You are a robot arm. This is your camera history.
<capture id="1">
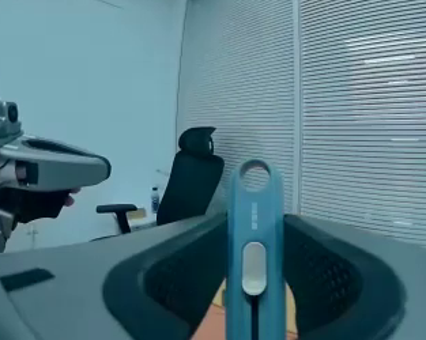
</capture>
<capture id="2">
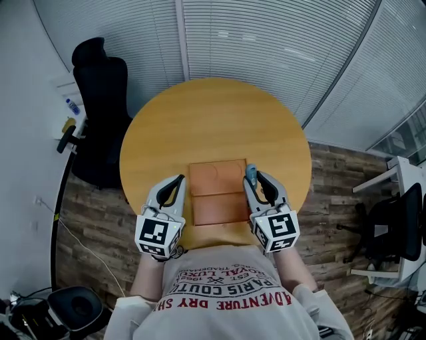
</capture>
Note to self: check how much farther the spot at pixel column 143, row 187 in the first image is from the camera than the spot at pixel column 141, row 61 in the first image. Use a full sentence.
Relative to the camera, the spot at pixel column 143, row 187 in the first image is deeper than the spot at pixel column 141, row 61 in the first image by 0.26 meters.
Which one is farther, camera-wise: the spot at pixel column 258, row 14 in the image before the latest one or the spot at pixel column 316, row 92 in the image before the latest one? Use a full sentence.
When the spot at pixel column 258, row 14 in the image before the latest one and the spot at pixel column 316, row 92 in the image before the latest one are compared by camera distance, the farther is the spot at pixel column 258, row 14 in the image before the latest one.
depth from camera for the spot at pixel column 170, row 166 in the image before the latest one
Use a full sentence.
The distance between the lens and the spot at pixel column 170, row 166 in the image before the latest one is 1.84 meters.
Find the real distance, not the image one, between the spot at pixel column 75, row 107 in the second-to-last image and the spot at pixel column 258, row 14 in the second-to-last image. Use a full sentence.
The 3D distance between the spot at pixel column 75, row 107 in the second-to-last image and the spot at pixel column 258, row 14 in the second-to-last image comes to 1.50 meters.
